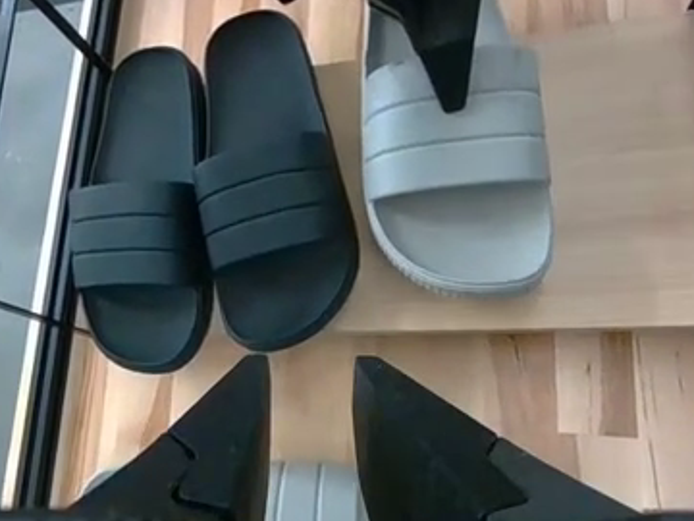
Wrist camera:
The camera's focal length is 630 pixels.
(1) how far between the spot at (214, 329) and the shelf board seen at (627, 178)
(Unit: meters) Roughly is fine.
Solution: Somewhere around 0.28 m.
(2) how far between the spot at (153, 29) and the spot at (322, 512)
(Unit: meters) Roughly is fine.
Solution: Somewhere around 0.45 m.
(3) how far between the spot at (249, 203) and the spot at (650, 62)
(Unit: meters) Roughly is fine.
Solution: Somewhere around 0.27 m.
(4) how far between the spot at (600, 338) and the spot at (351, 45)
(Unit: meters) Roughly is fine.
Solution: Somewhere around 0.29 m.
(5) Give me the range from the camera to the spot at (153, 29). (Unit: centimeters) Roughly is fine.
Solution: 57 cm or so.
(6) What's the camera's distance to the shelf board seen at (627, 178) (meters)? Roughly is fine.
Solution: About 0.40 m.
